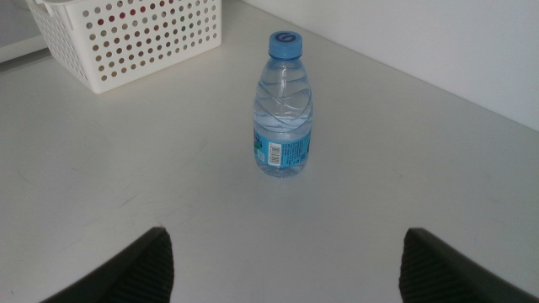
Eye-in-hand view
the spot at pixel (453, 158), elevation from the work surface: 0.0 centimeters
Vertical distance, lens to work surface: 33.5 centimeters
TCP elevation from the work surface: 23.1 centimeters
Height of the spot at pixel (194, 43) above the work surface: 2.2 centimeters
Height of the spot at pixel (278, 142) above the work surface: 5.8 centimeters
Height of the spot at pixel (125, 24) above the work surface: 9.7 centimeters
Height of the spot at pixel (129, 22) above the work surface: 9.8 centimeters
